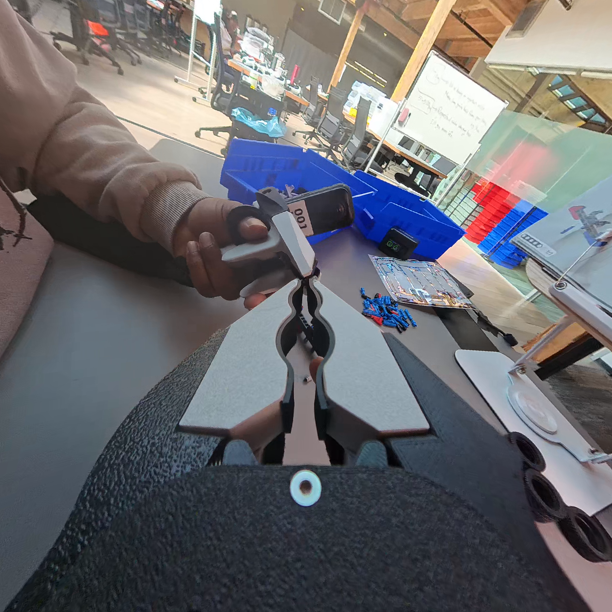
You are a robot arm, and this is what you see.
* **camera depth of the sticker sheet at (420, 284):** 21 inches
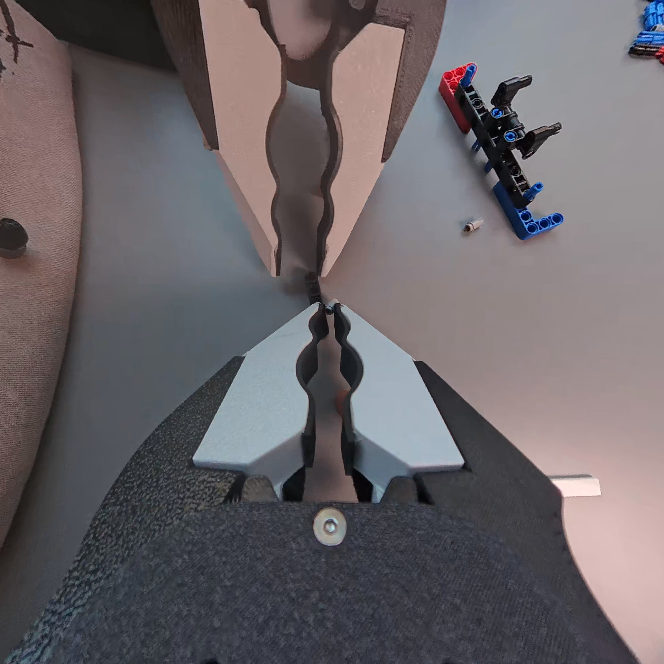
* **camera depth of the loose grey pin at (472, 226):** 6 inches
